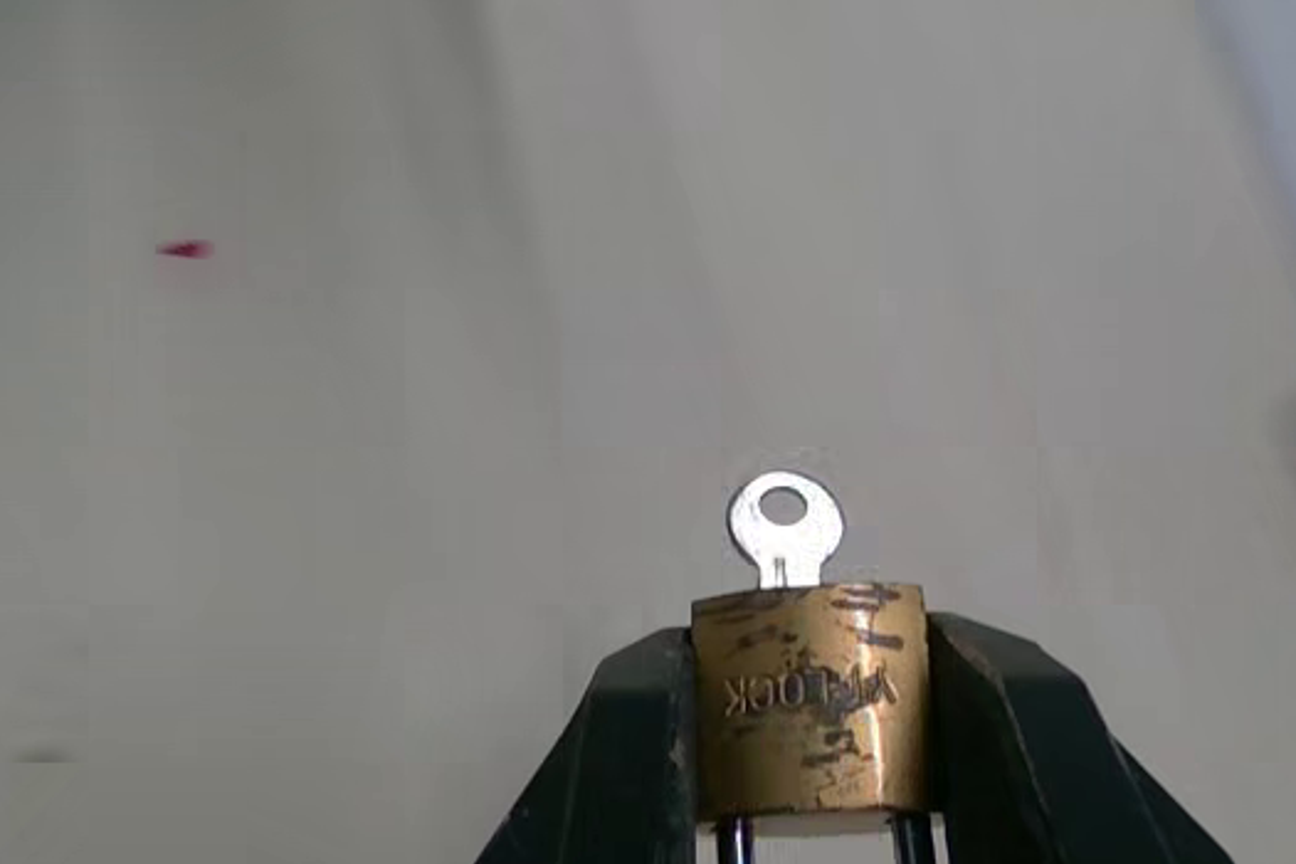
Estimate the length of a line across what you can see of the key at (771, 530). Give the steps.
True size ≈ 1.2 cm
Opposite edges: (729, 530), (843, 530)
Size in the image = 843 - 729 = 114 px
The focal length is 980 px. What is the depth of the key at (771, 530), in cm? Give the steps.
Depth = focal length × true size / size in the image = 980 × 1.2 / 114 = 10.3 cm
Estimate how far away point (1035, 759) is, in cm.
6.9
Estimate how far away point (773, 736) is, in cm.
8.7
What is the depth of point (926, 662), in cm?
9.1
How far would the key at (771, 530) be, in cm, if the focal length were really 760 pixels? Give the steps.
Depth = focal length × true size / size in the image = 760 × 1.2 / 114 = 8.0 cm
